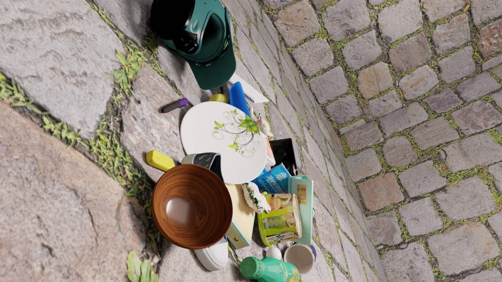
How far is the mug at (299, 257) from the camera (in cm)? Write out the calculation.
Edge pixels: (283, 258), (315, 258)
Actual size parallel to the image plane: about 9.4 cm
Size in the image = 315 - 283 = 32 px
Focal length: about 360 px
Depth = focal length * actual size / size in the image = 360 * 9.4 / 32 = 105.8 cm
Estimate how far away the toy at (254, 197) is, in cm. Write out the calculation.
Edge pixels: (245, 183), (267, 213)
Actual size parallel to the image plane: about 9.1 cm
Size in the image = sqrt((267 - 245)^2 + (213 - 183)^2) = 37 px
Depth = focal length * actual size / size in the image = 360 * 9.1 / 37 = 88.5 cm
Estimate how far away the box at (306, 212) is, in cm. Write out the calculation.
Edge pixels: (300, 175), (301, 244)
Actual size parallel to the image plane: about 19.8 cm
Size in the image = sqrt((301 - 300)^2 + (244 - 175)^2) = 69 px
Depth = focal length * actual size / size in the image = 360 * 19.8 / 69 = 103.3 cm
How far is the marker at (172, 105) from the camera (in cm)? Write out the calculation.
Edge pixels: (160, 111), (188, 100)
Actual size parallel to the image plane: about 6.9 cm
Size in the image = sqrt((188 - 160)^2 + (111 - 100)^2) = 30 px
Depth = focal length * actual size / size in the image = 360 * 6.9 / 30 = 82.8 cm
